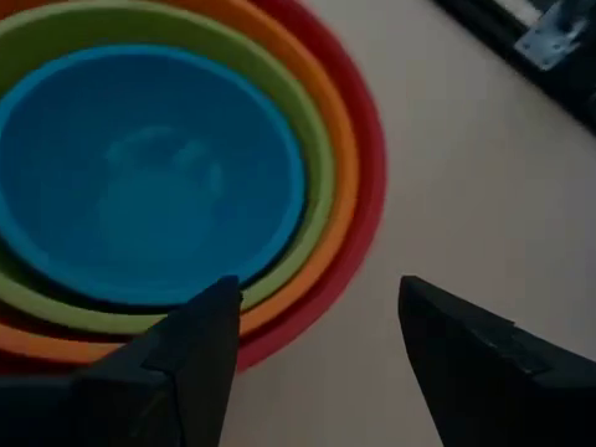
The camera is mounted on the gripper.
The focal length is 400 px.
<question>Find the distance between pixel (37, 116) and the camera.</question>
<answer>21.1 cm</answer>
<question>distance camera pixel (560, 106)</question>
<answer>51.0 cm</answer>
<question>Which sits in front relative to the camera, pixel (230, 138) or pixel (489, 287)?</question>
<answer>Pixel (230, 138)</answer>
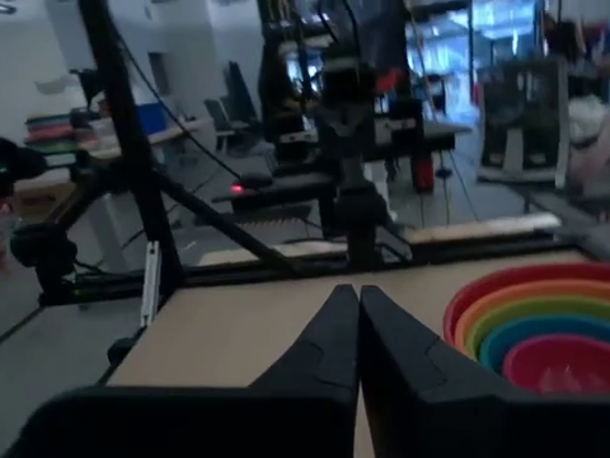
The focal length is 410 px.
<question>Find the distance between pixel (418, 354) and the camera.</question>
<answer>6.8 cm</answer>
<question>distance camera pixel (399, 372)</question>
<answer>6.6 cm</answer>
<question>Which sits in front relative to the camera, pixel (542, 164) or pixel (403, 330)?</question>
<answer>Pixel (403, 330)</answer>
